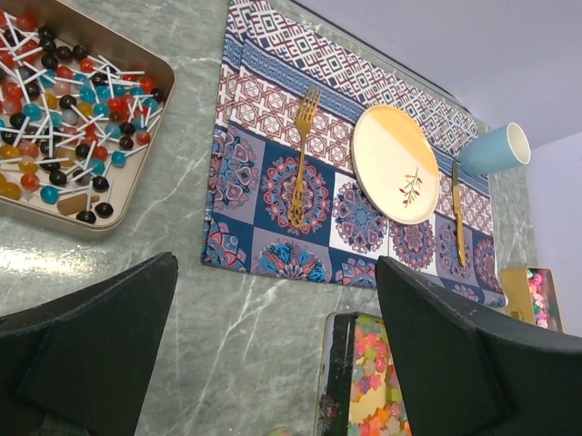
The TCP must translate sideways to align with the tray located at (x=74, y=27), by 204mm to the left.
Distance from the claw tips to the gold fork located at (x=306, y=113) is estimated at 404mm.
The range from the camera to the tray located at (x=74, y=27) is 337mm.
